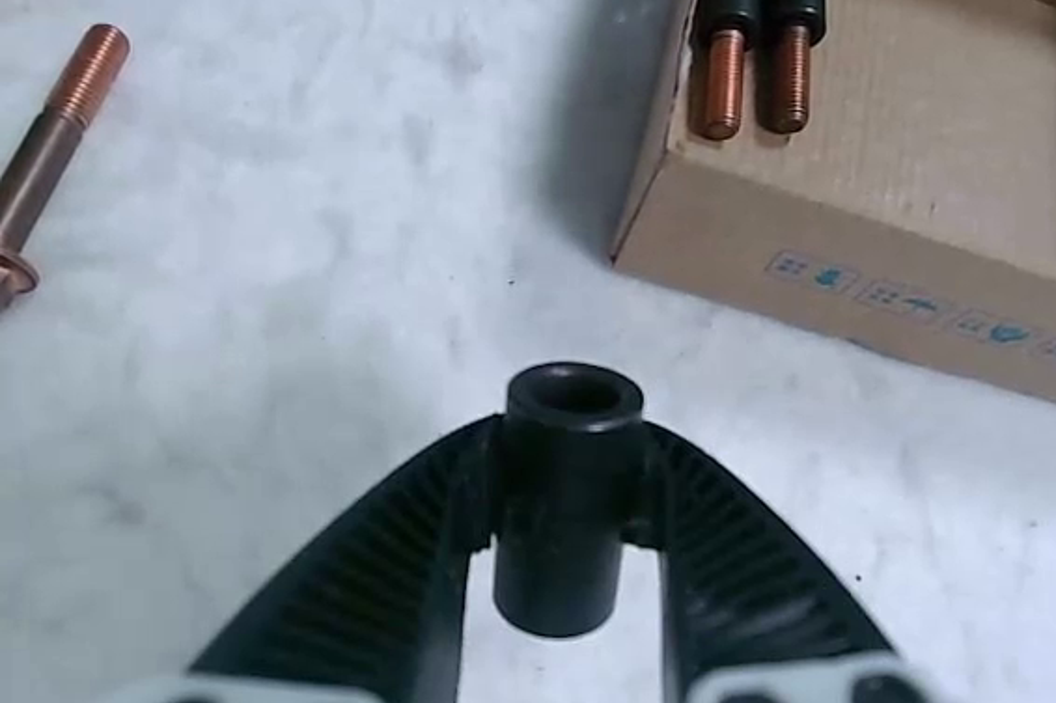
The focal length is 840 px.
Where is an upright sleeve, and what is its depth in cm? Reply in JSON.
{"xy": [566, 498], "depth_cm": 12.1}
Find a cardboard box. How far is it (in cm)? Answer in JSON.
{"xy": [877, 286], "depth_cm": 19.0}
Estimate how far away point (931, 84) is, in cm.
25.4
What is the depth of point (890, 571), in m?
0.194
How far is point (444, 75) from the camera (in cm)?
22.3
